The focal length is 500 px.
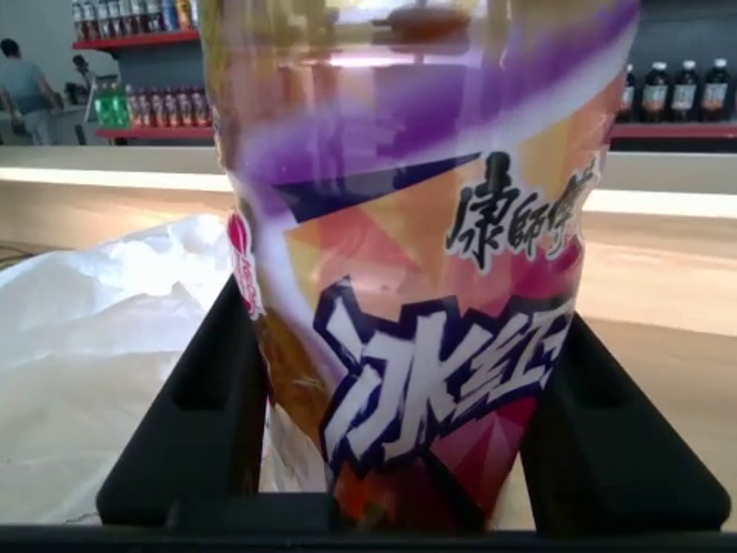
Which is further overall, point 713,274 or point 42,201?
point 42,201

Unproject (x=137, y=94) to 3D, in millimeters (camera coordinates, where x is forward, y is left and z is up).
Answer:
(2202, 1053, 827)

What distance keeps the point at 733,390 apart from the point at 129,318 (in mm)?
463

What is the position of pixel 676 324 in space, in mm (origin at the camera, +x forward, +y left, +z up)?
(469, -282, -44)

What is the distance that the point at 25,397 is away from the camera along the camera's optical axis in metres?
0.37

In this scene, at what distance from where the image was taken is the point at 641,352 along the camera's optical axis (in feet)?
1.44

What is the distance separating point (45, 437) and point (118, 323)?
10.1 cm

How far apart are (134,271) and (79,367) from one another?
11.0 centimetres

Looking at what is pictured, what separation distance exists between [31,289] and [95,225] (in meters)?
0.42

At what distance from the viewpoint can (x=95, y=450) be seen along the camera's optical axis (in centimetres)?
34.9

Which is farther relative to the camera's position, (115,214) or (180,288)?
(115,214)

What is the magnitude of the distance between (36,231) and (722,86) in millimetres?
1835

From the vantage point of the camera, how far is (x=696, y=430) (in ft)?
1.17

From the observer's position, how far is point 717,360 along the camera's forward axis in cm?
42.7

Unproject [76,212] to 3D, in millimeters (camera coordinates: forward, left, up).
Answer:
(726, 441, 96)

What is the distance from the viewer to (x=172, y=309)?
0.35 meters

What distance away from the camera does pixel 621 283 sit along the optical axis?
1.542 feet

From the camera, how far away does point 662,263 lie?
1.474 feet

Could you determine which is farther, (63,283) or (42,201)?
(42,201)

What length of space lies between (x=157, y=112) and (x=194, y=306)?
7.273ft

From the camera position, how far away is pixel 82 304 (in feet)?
1.18
